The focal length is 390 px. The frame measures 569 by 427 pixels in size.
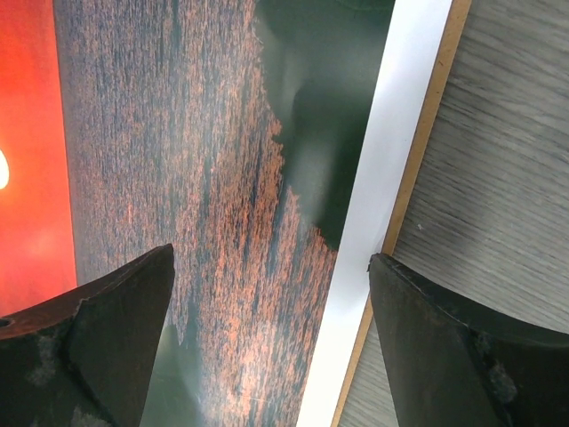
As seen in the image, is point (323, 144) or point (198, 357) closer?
point (323, 144)

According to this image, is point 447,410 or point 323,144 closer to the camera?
point 447,410

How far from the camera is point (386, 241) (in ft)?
0.488

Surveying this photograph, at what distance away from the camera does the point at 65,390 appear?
0.073 m

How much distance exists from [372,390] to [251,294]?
0.071 meters

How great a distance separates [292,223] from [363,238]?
0.029 m

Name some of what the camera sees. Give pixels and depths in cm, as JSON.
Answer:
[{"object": "thin brown backing board", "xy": [416, 152], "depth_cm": 13.4}]

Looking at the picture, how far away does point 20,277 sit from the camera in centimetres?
21.7

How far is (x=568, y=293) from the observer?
0.445 feet

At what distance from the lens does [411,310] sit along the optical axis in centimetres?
10.4

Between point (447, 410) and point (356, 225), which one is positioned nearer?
point (447, 410)

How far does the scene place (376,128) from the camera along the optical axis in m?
0.135

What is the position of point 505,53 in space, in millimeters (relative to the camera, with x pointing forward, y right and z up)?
(117, 67, 48)

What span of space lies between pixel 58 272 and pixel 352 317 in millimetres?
158

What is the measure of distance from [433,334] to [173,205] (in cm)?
11.8

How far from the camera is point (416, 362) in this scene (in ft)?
0.325

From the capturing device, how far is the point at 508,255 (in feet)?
0.450

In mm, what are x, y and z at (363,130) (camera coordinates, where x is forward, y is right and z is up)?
(136, 28, 29)
